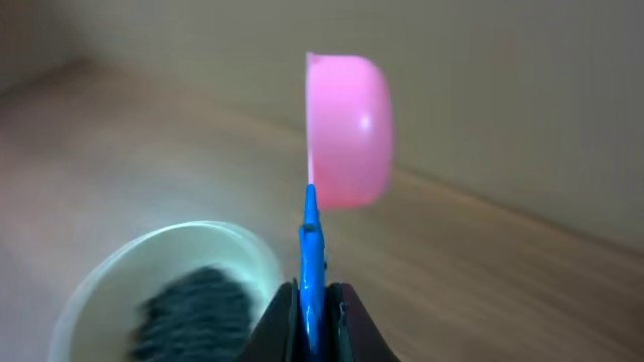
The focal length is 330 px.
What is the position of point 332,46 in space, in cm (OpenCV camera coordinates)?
(1.9, -17.8, 43.2)

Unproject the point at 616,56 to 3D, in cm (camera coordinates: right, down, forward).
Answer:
(24.8, -10.3, 27.0)

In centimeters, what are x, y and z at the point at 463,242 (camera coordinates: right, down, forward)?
(17.0, 7.3, 38.1)

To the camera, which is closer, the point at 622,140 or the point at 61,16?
the point at 622,140

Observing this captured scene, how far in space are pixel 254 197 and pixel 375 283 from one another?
197 millimetres

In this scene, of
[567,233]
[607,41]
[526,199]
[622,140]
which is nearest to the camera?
[607,41]

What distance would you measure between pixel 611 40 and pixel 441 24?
5.54 inches

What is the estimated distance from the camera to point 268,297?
0.991 feet

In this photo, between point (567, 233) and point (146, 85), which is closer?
point (567, 233)

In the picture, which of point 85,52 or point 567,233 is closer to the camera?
point 567,233

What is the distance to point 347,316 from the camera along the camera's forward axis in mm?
72

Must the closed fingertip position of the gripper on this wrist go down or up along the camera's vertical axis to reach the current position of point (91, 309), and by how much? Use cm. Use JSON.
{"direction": "down", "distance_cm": 6.7}

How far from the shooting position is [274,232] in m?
0.407

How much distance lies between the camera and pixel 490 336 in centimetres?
31.3

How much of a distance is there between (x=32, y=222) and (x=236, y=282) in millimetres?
340

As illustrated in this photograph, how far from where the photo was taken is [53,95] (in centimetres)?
65.3

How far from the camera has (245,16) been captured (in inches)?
19.18

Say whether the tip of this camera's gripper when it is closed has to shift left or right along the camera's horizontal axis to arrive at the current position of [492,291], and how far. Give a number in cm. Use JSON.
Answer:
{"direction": "right", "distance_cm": 18.4}

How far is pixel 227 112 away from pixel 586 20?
1.612ft

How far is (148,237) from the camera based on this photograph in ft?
0.959

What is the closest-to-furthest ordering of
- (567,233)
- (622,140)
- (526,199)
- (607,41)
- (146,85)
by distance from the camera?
1. (607,41)
2. (622,140)
3. (567,233)
4. (526,199)
5. (146,85)

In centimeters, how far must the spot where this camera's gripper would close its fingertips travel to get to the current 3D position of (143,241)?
25.1

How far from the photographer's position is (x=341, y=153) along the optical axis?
5.24 inches

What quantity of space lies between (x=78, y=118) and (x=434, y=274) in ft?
2.142

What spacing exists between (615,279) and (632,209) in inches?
2.97

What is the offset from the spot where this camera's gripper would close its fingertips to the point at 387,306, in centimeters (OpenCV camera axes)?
(7.2, 9.6, 24.4)

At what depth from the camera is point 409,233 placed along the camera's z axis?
39.4cm
